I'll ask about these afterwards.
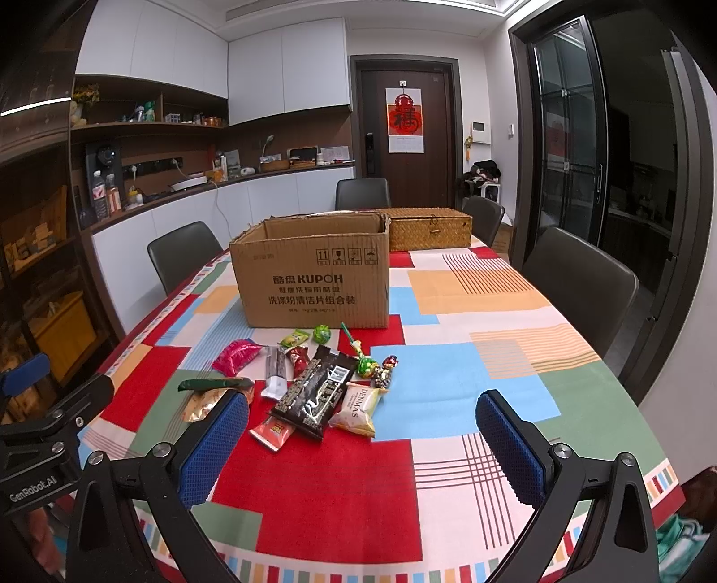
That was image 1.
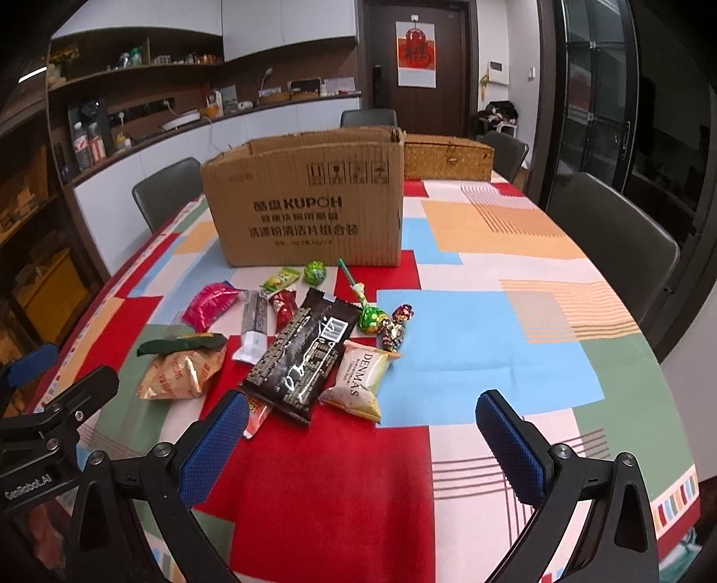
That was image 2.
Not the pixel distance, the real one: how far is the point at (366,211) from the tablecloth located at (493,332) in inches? ~7.1 in
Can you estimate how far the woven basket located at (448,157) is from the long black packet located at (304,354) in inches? ~22.8 in
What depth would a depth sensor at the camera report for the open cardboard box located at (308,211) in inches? ~11.2 in
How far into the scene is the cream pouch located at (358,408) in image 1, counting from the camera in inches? ~10.1 in
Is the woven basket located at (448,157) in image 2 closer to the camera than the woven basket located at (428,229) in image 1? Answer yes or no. yes
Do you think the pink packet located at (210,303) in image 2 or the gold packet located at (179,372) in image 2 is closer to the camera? the gold packet
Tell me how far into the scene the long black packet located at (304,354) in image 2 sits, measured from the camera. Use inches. ~8.5 in
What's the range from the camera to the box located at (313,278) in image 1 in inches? ~15.0 in
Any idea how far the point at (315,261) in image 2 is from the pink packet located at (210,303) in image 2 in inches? ~5.0 in
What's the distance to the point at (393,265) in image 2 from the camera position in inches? ~12.9 in
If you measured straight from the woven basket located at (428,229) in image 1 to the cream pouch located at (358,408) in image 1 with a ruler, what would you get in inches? ~23.1 in
